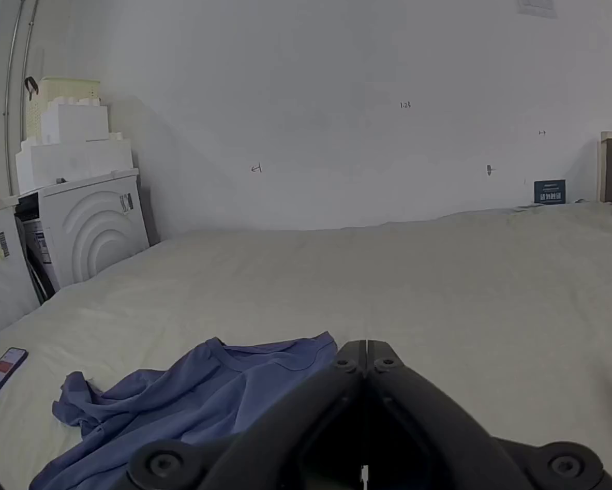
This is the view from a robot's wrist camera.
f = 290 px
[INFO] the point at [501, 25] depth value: 30.7 in
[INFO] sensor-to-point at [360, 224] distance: 46.8 in
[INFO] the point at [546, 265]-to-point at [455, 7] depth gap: 12.0 in
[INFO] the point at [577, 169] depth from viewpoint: 34.7 in
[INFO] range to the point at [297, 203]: 48.2 in
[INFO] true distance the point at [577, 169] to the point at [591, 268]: 32.5 in
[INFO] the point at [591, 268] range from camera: 16.9 in
